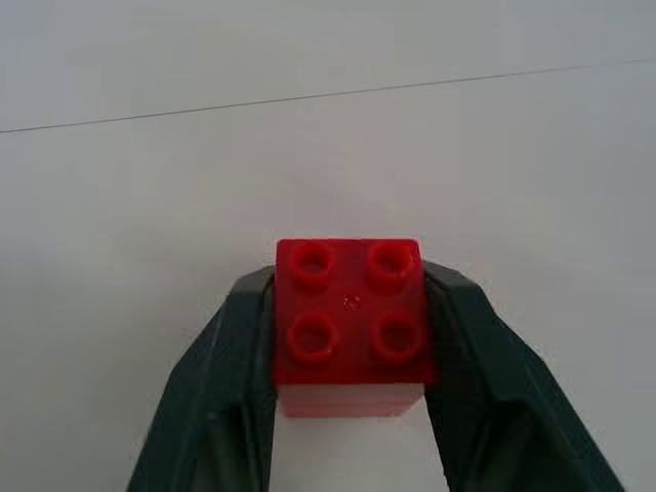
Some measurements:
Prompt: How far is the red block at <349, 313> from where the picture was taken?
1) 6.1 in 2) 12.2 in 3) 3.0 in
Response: 3)

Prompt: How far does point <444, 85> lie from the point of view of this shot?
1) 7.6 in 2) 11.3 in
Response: 1)

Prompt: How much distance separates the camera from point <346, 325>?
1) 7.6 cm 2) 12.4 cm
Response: 1)

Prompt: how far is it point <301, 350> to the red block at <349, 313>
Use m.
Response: 0.011 m

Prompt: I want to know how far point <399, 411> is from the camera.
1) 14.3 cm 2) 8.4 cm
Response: 2)

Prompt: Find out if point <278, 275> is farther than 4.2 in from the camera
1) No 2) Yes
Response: 1)

